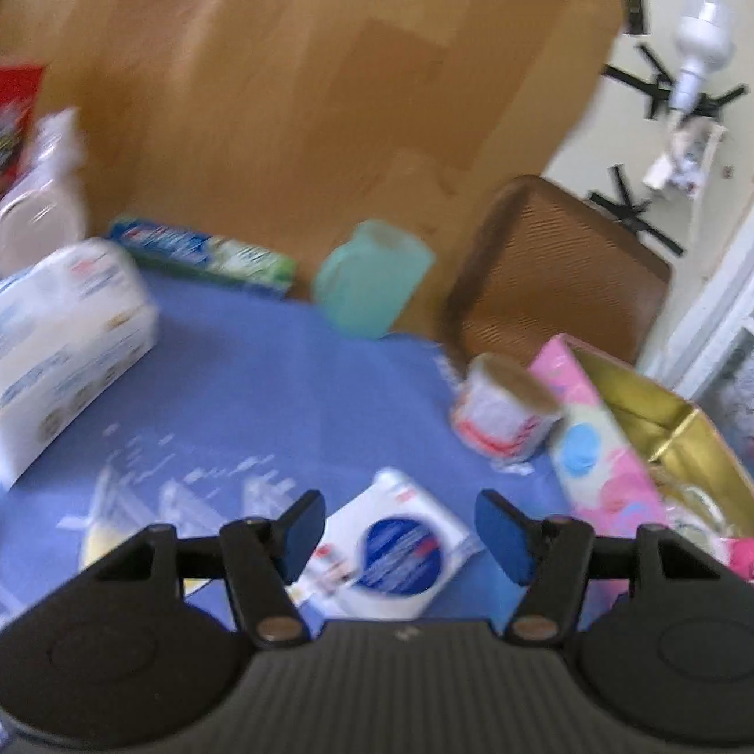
### If the blue-green carton near column 205, row 253 were knocked straight sideways toward the farther of the photo's left and right edges, which edge would it head for, left or right?
right

### As a diptych made by cutting this image in two, which panel omits the part of the pink box near column 588, row 453, left or right?
left

### In photo terms, if a rope tied to the pink box near column 588, row 453 is pulled leftwards, does the pink box near column 588, row 453 move away from the centre or toward the centre?
toward the centre

### If the items were numbered upward starting from the bottom of the picture, which of the wrapped paper roll or the teal mug gets the larger number?
the teal mug

